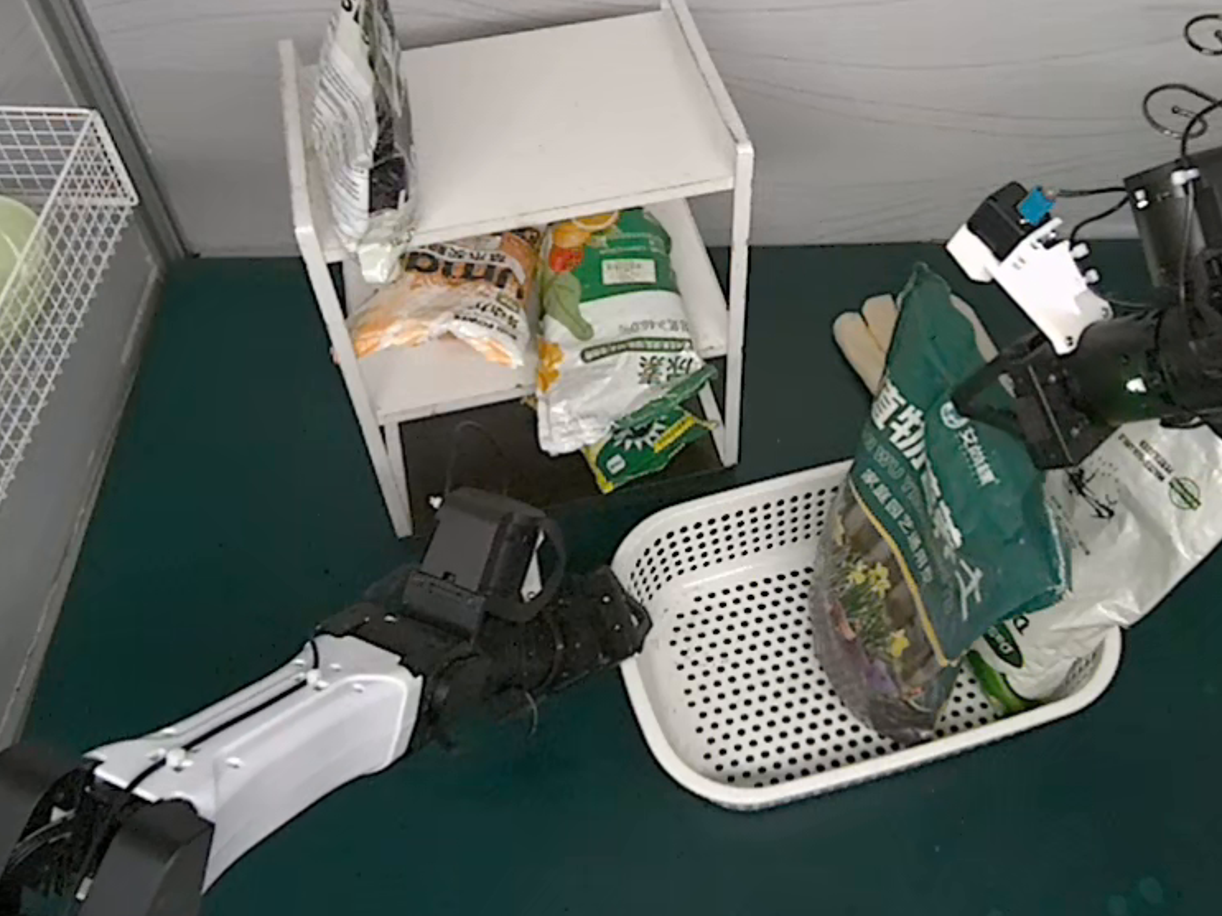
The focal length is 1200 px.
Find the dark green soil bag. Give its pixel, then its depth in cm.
(944, 531), 72.8 cm
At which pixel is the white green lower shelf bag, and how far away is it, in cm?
(616, 336), 89.3 cm
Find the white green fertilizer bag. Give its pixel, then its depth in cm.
(1130, 513), 82.2 cm
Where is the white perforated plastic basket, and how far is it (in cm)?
(713, 612), 97.3 cm
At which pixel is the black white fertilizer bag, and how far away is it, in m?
(364, 167), 0.689 m
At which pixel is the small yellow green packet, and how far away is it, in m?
(628, 453), 1.025 m
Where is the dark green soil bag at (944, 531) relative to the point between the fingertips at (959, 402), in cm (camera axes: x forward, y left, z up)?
-1.3, 1.2, -7.7
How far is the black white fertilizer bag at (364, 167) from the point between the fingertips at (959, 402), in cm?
38.0
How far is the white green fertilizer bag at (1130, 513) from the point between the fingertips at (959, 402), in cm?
17.5
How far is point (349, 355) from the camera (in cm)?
82.5
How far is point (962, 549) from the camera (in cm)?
72.2
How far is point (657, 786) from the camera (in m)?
0.806
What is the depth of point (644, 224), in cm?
94.7
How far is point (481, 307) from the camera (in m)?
0.848
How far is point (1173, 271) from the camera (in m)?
0.586
